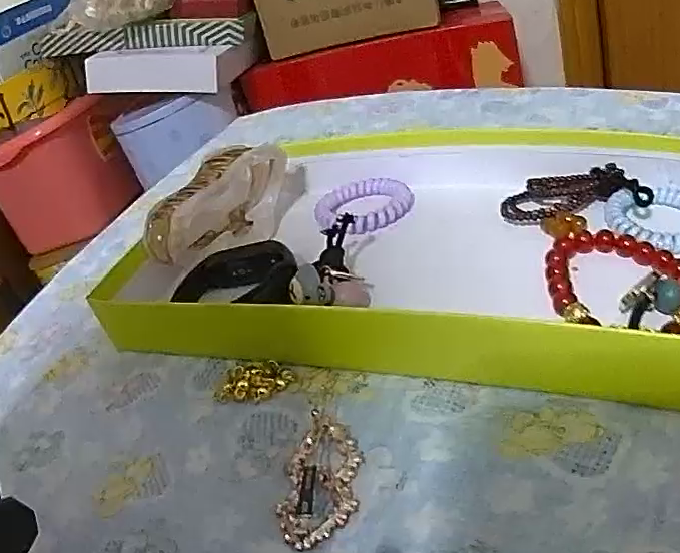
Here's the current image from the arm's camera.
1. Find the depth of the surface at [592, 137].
Around 11.3 in.
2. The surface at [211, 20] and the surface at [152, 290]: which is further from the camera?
The surface at [211, 20].
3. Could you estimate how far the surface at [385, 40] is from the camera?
Around 32.7 in.
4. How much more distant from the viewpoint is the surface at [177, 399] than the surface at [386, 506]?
Around 2.9 in.
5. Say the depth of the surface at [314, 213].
Around 13.4 in.
